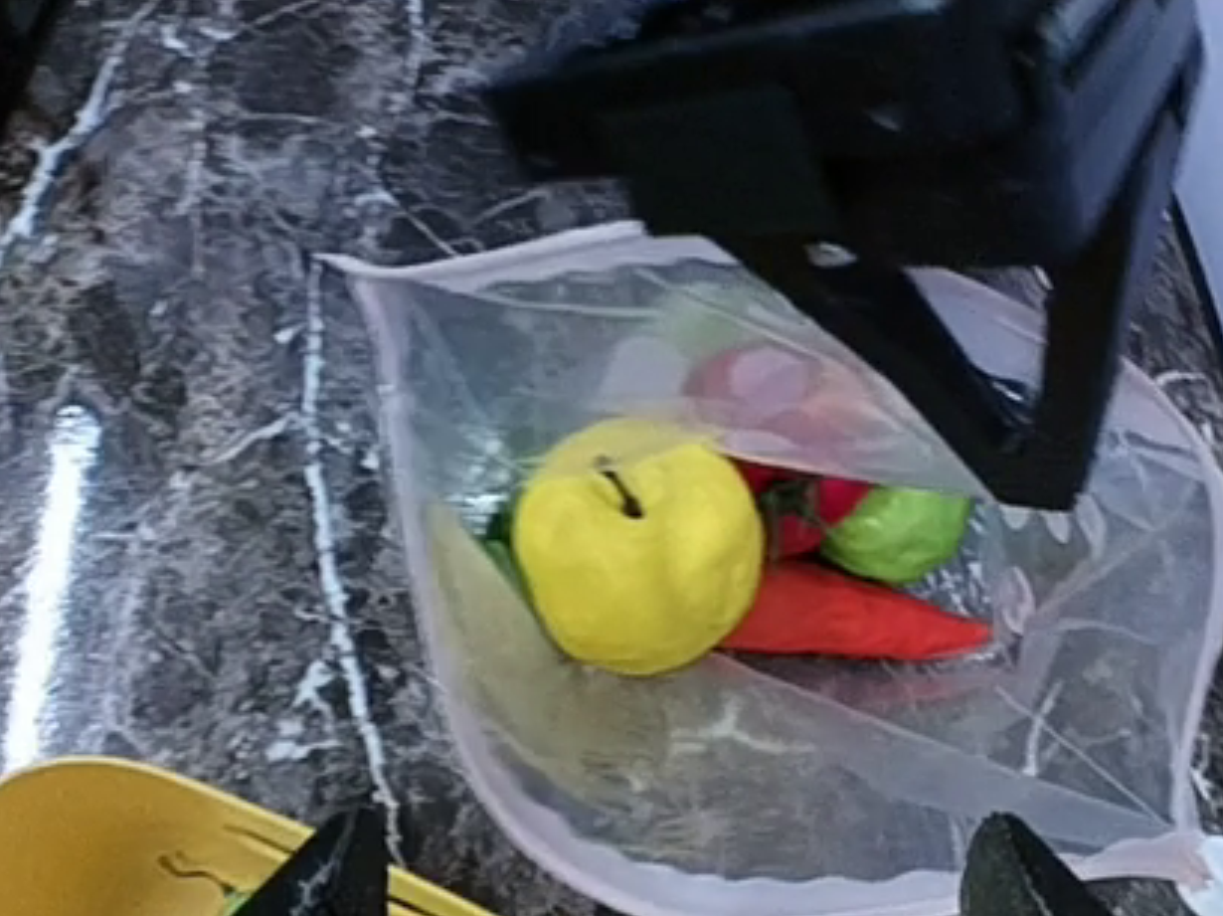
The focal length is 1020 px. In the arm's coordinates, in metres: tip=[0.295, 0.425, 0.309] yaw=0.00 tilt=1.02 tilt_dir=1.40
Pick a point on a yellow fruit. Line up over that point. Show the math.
Yellow fruit: at (636, 526)
Going straight down, the gripper lands at: (464, 895)
Offset right in the image ≈ 0.033 m
Offset up in the image ≈ 0.104 m
Image right, in the arm's axes = (cos(yaw), sin(yaw)) = (cos(0.00), sin(0.00)) = (1.000, 0.000)
Image up, in the arm's axes = (-sin(yaw), cos(yaw)) = (0.000, 1.000)
Move = offset right * image right + offset up * image up = 0.033 * (1.000, 0.000) + 0.104 * (0.000, 1.000) = (0.033, 0.104) m
Target = tip + move = (0.295, 0.425) + (0.033, 0.104) = (0.328, 0.529) m
Distance to move = sqrt(0.033^2 + 0.104^2) = 0.109 m
Lined up before moving (within 0.02 m)? 0.109 >= 0.02, so no
